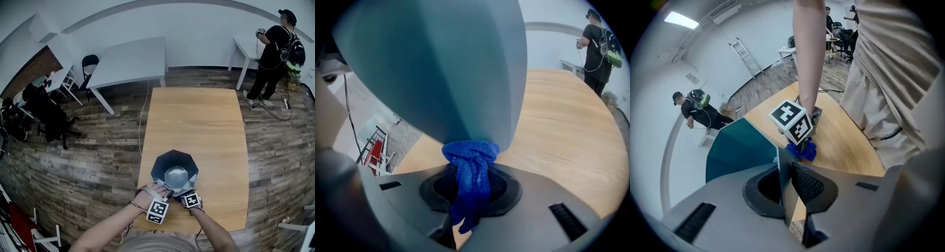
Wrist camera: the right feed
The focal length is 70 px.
Input: Depth-wise, the cloth at pixel (x=803, y=150) or the surface at (x=746, y=73): which comes first?
Output: cloth at pixel (x=803, y=150)
Input: Depth-wise, the surface at (x=841, y=143) or the surface at (x=803, y=97): which comes first?
Output: surface at (x=803, y=97)
Input: Depth-wise, the surface at (x=848, y=138) or the surface at (x=779, y=74): which comes first?
Output: surface at (x=848, y=138)
Input: Depth-wise, the surface at (x=835, y=167) or the surface at (x=807, y=99): which comes first?
Output: surface at (x=807, y=99)
